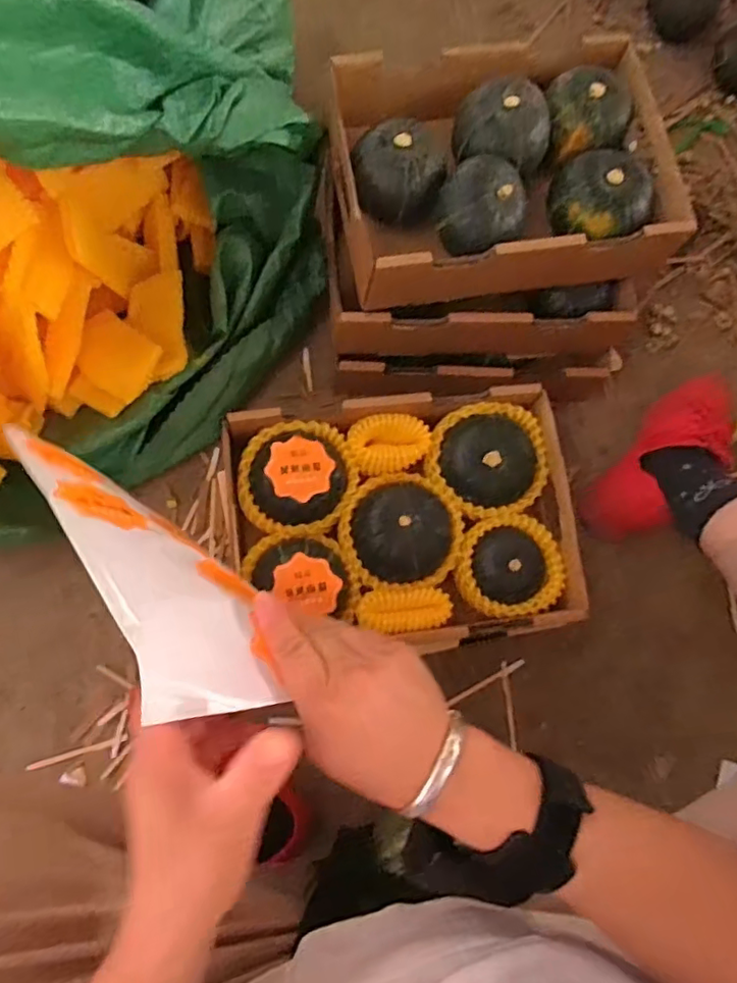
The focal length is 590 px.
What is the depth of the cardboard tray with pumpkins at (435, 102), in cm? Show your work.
Edge pixels: (332, 172), (681, 172)
True span ≈ 33.5 cm
Apparent span = 681 − 332 = 349 px
Depth = focal length × true span / apparent span = 590 × 33.5 / 349 = 56.6 cm
